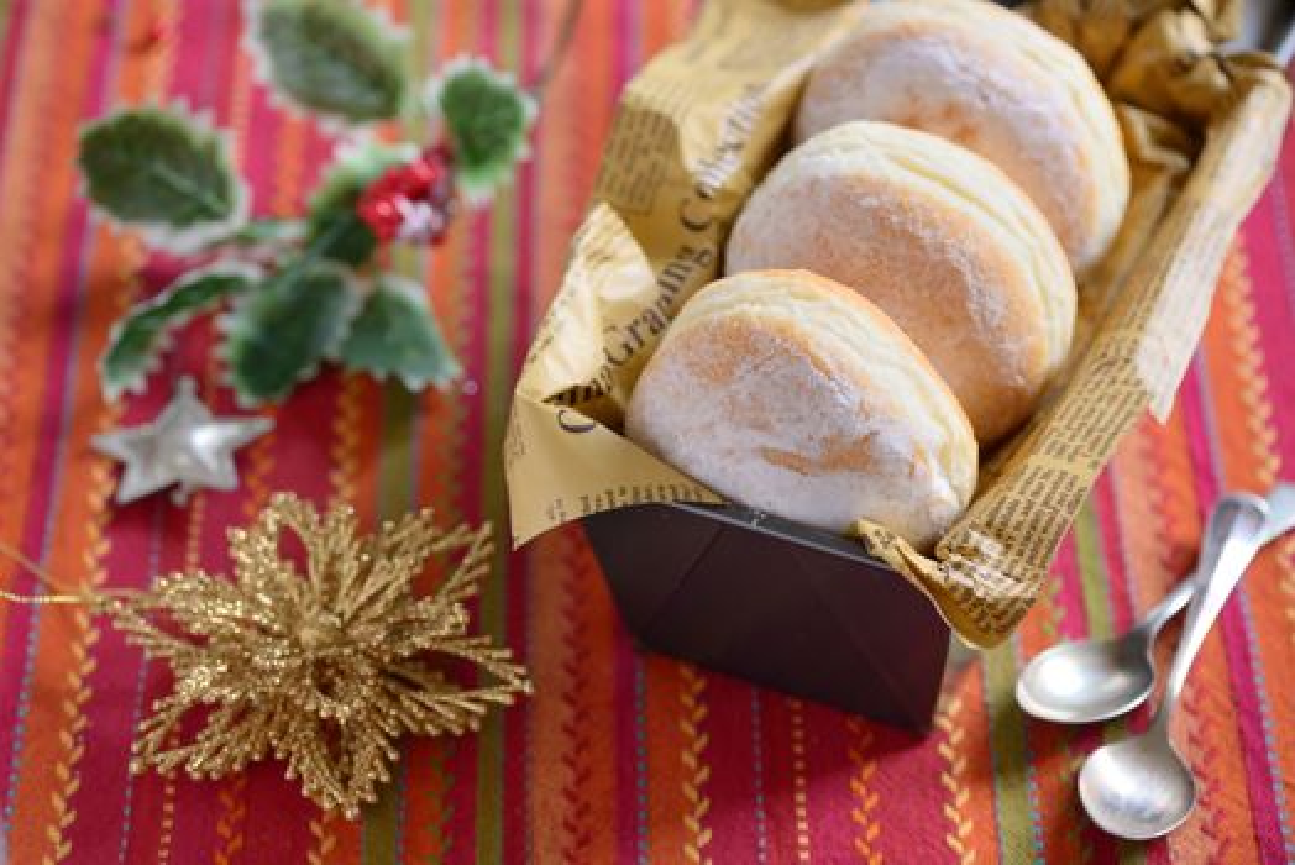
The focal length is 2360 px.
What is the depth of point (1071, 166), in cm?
52.6
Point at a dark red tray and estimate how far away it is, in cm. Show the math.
Position in the image: (774, 606)
Edge pixels: (586, 532), (942, 673)
Span in pixels = √((942 - 586)² + (673 - 532)²) = 383 px
Real span ≈ 8.1 cm
Depth = focal length × real span / span in pixels = 2360 × 8.1 / 383 = 49.9 cm
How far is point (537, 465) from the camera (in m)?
0.48
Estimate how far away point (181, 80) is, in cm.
66.1
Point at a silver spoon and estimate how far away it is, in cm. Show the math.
Position in the image: (1150, 757)
Edge pixels: (1118, 836), (1249, 495)
Span in pixels = √((1249 - 1118)² + (836 - 495)²) = 365 px
Real span ≈ 8.0 cm
Depth = focal length × real span / span in pixels = 2360 × 8.0 / 365 = 51.7 cm
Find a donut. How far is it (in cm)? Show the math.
Position in the image: (925, 255)
Edge pixels: (784, 156), (1063, 357)
Span in pixels = √((1063 - 784)² + (357 - 156)²) = 344 px
Real span ≈ 7.3 cm
Depth = focal length × real span / span in pixels = 2360 × 7.3 / 344 = 50.1 cm
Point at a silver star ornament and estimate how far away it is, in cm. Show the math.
Position in the image: (179, 448)
Edge pixels: (102, 453), (273, 423)
Span in pixels = √((273 - 102)² + (453 - 423)²) = 174 px
Real span ≈ 4.2 cm
Depth = focal length × real span / span in pixels = 2360 × 4.2 / 174 = 57.0 cm
